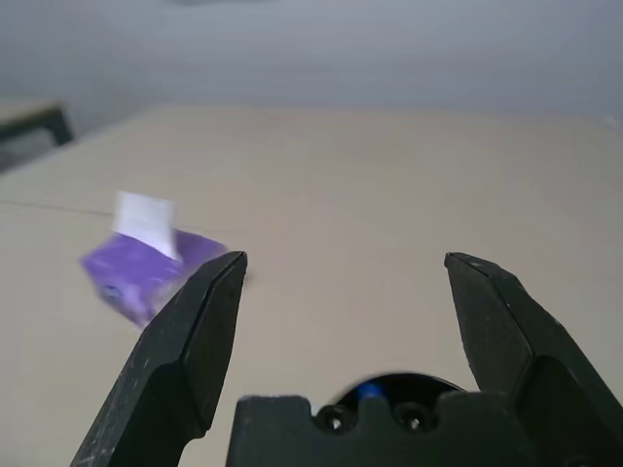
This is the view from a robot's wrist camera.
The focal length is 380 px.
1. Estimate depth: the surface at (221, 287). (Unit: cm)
10.4 cm
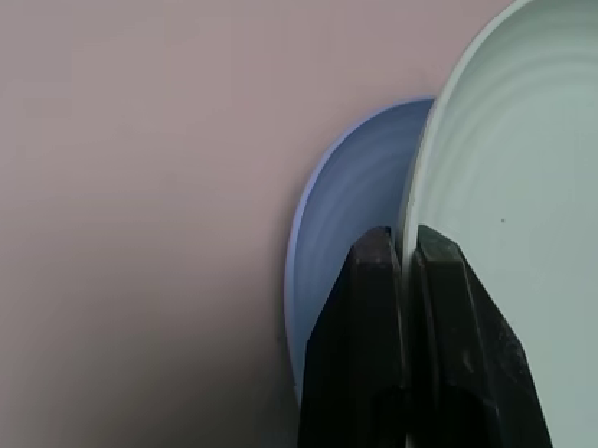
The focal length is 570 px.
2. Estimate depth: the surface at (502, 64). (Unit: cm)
14.6 cm
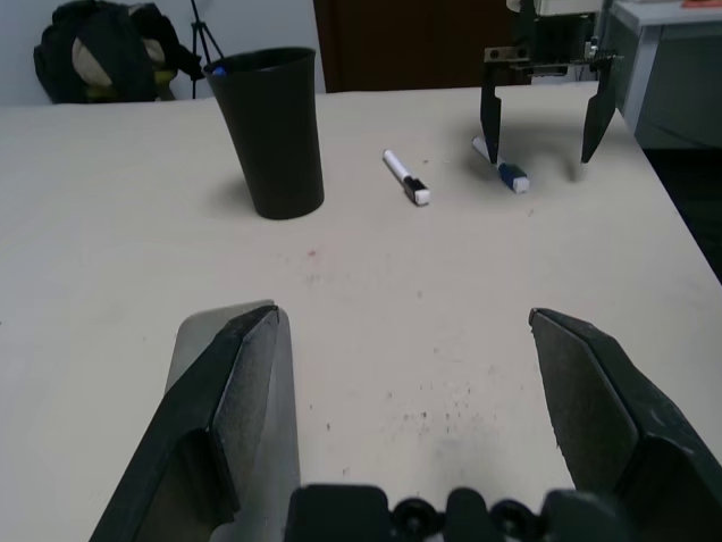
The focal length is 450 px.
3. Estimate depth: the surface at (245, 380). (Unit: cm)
9.2 cm
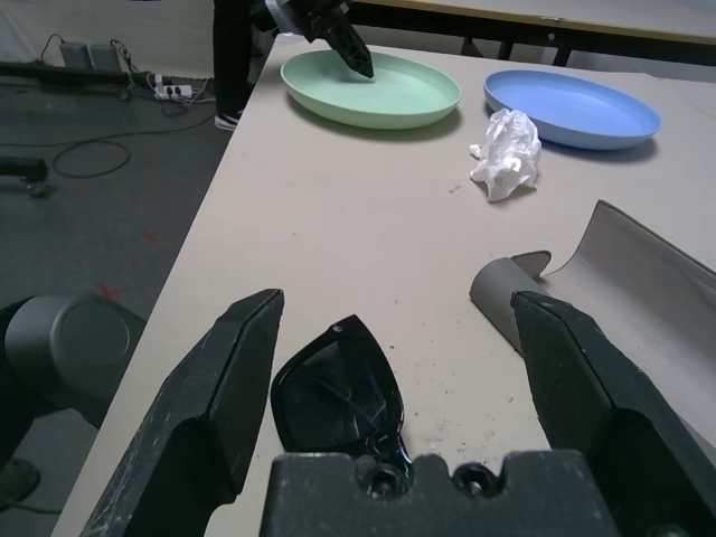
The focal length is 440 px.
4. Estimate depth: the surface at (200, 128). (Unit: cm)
181.7 cm
